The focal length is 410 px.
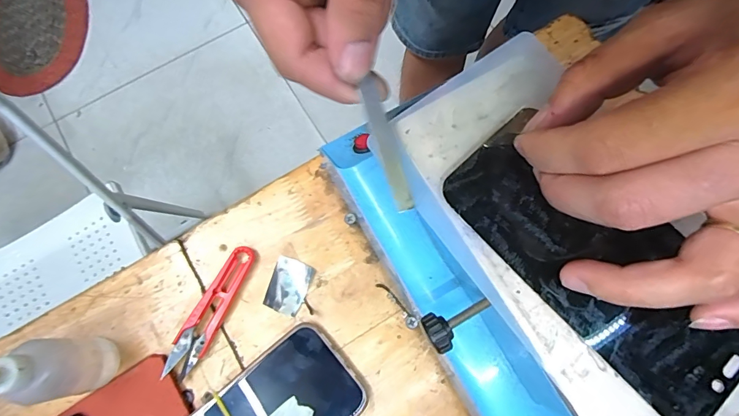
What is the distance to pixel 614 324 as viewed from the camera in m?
0.175

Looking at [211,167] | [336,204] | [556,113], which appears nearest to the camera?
[556,113]

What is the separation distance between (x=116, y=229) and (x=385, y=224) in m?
0.534

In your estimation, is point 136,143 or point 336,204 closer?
point 336,204

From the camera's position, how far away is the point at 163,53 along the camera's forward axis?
3.768 ft

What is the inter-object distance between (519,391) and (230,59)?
3.877ft

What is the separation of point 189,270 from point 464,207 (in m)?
0.228

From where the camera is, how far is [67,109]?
1.076m

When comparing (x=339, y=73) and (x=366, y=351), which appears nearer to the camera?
(x=339, y=73)

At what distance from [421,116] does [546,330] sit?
4.42 inches

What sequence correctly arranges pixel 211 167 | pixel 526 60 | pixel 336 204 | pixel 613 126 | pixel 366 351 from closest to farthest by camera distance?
pixel 613 126 → pixel 526 60 → pixel 366 351 → pixel 336 204 → pixel 211 167

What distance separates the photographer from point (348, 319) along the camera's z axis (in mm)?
307

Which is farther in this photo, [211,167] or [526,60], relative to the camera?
[211,167]

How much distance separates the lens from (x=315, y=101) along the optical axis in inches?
44.93

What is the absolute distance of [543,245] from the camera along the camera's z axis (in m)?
0.185

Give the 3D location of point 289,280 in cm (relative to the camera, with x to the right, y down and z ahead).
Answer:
(-6.0, 5.5, 31.1)

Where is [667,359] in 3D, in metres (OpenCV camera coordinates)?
(0.124, 0.063, 0.171)

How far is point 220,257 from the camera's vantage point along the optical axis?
319 mm

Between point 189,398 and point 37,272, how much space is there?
47.4 centimetres

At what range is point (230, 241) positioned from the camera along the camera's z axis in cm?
32.2

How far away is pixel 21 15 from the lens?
44.10 inches

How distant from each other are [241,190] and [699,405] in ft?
3.329

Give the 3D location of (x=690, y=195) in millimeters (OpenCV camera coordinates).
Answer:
(105, -4, 135)
